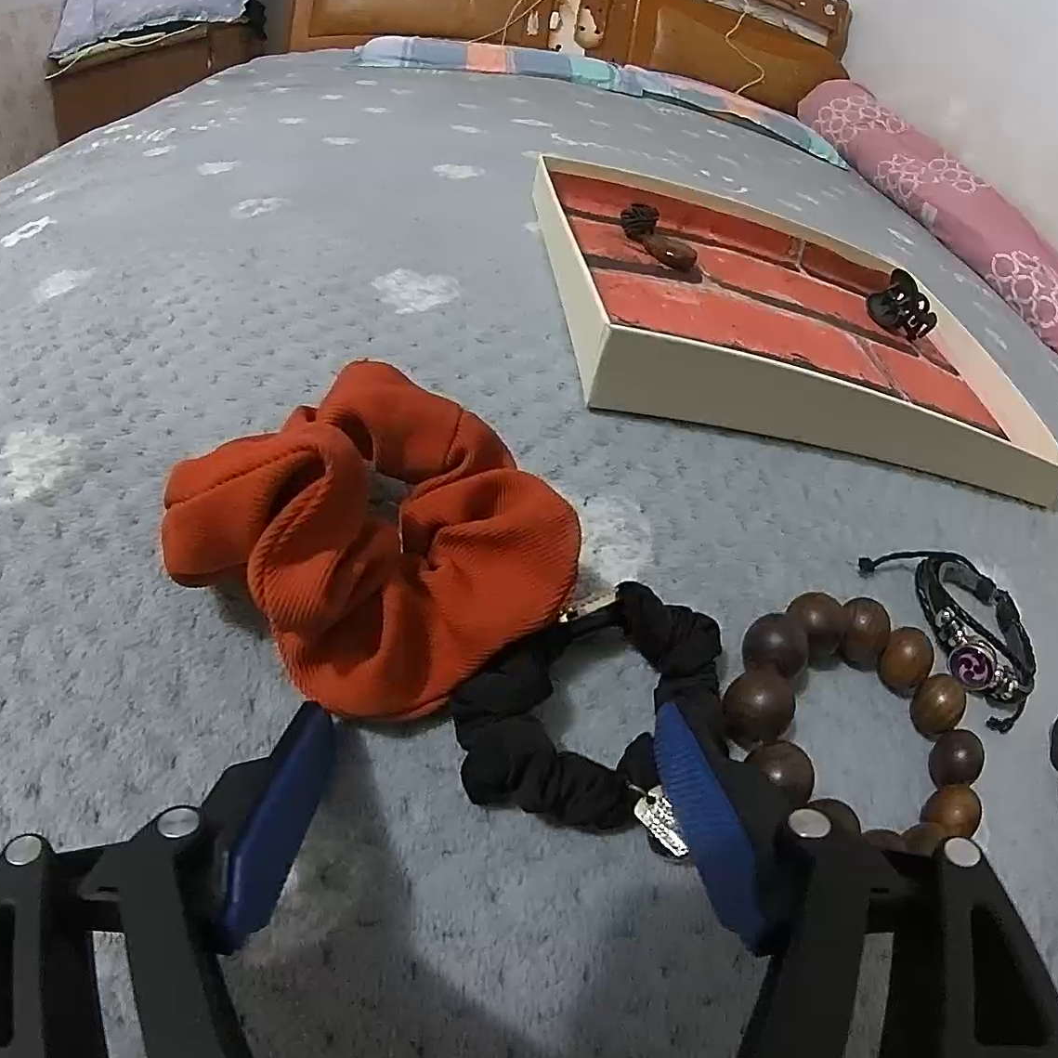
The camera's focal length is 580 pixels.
From the lens, the small metal tag at x=654, y=810 is about 4 in away.
Seen from the camera, the black scrunchie at x=515, y=764 lies at a depth of 4 in.
